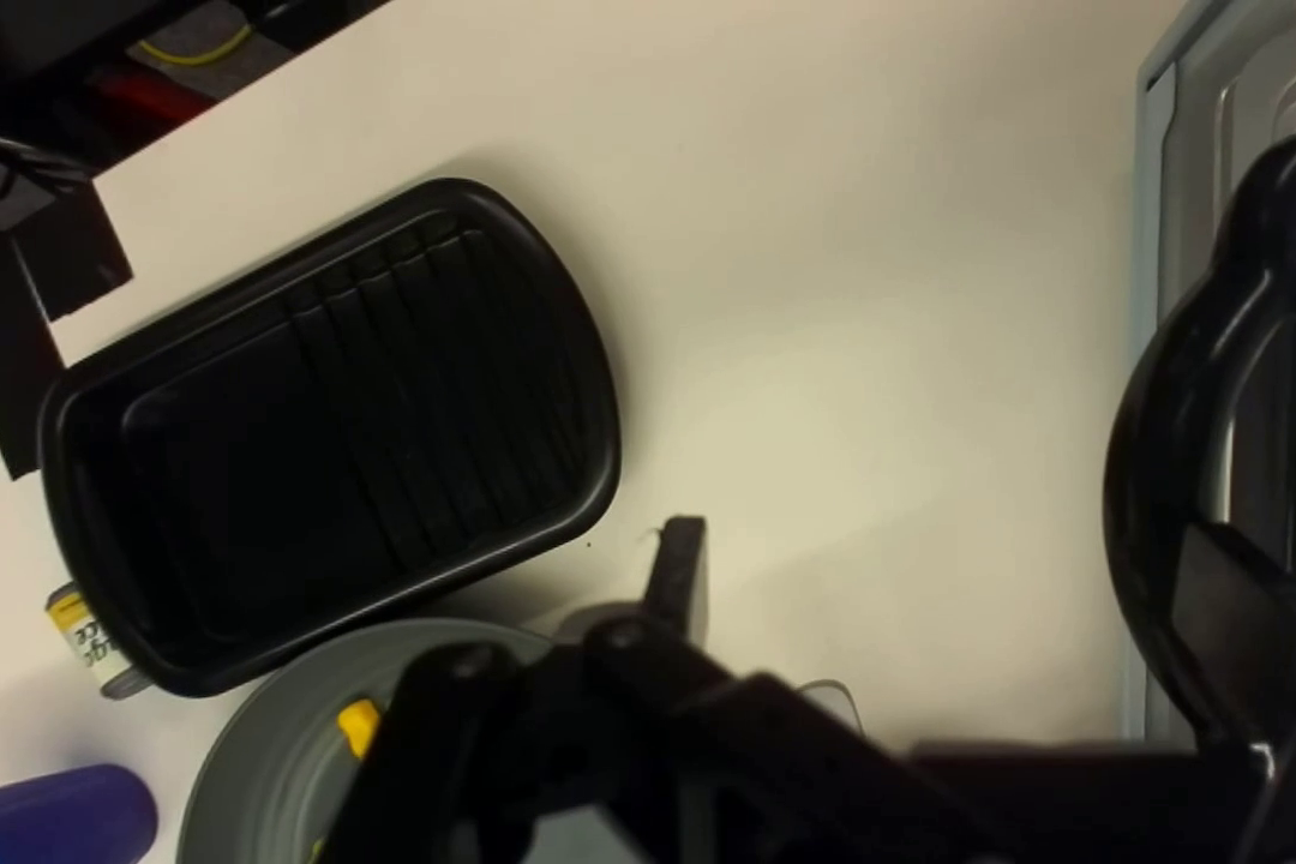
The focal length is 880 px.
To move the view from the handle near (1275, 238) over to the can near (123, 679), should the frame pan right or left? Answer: Left
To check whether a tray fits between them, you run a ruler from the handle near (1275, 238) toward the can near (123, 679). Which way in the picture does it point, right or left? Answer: Left
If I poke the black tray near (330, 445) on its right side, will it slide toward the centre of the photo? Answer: No
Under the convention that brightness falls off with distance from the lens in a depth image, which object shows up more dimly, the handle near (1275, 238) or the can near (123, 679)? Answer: The can
